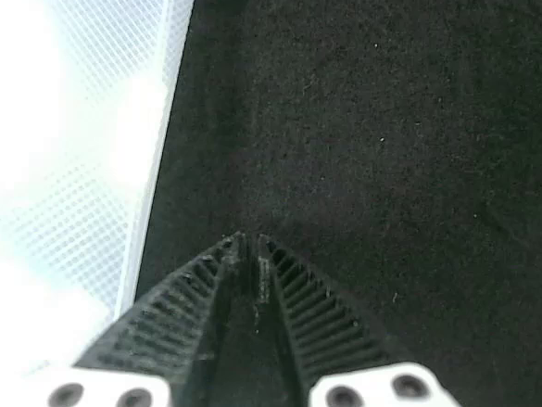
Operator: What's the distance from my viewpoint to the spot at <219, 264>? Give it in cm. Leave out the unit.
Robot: 11.9
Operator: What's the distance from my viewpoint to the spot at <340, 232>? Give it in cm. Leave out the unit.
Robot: 13.8
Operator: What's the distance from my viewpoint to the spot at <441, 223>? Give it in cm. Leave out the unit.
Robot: 13.9
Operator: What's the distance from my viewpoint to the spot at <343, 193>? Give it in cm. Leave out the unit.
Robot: 13.8
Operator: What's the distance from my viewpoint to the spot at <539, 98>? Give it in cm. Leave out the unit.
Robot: 14.1
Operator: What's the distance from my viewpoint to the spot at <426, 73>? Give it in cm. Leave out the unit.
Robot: 14.0
